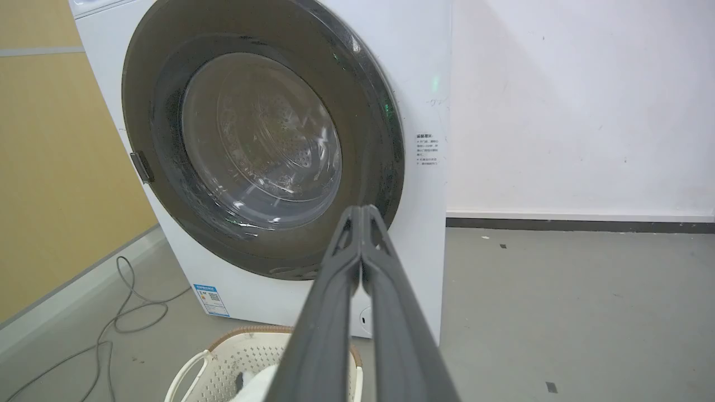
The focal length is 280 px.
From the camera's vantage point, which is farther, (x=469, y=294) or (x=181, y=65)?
(x=469, y=294)

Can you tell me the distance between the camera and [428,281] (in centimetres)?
50.1

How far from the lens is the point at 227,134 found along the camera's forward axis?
1.636ft

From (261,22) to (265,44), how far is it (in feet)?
0.093

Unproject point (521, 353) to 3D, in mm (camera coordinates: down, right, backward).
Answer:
(334, 357, -579)

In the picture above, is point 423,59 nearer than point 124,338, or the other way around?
point 423,59

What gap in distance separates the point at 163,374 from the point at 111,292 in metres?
0.491

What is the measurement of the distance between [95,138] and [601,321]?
1591 millimetres

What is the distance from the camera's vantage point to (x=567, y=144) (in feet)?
2.587

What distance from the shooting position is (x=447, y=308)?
27.68 inches

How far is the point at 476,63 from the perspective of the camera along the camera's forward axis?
29.61 inches

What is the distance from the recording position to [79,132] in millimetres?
860

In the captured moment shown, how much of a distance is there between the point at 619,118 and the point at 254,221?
99.2cm

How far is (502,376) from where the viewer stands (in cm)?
54.4

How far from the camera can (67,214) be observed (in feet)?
2.746

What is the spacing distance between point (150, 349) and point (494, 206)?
3.603ft

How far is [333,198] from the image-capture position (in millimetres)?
468

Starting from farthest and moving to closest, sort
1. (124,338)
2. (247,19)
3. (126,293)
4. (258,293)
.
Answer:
(126,293), (124,338), (258,293), (247,19)

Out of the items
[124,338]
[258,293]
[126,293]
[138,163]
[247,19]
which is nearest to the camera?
[247,19]

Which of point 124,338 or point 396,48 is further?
point 124,338

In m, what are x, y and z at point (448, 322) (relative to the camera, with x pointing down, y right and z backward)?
(0.301, 0.225, -0.665)

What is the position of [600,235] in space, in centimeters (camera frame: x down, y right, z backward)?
(11.7, 80.3, -87.2)

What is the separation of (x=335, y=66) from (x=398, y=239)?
11.31 inches
